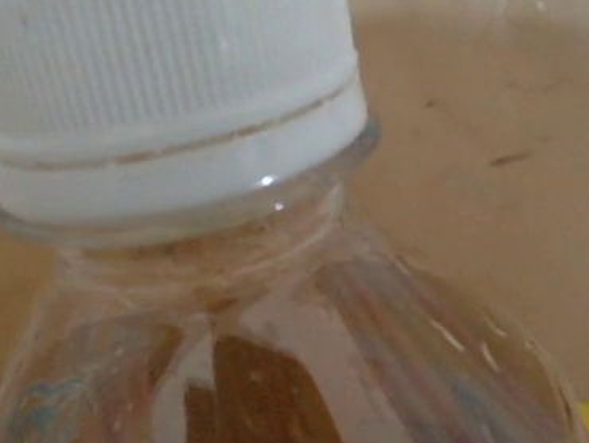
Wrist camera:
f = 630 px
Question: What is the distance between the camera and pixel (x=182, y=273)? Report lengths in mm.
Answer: 70 mm or so.

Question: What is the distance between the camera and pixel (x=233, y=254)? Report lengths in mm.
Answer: 71 mm or so.

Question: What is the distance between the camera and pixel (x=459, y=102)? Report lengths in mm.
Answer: 127 mm or so.

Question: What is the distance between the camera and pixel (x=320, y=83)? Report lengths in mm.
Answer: 71 mm or so.

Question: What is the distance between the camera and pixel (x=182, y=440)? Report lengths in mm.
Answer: 62 mm or so.

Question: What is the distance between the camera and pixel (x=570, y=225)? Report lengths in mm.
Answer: 148 mm or so.

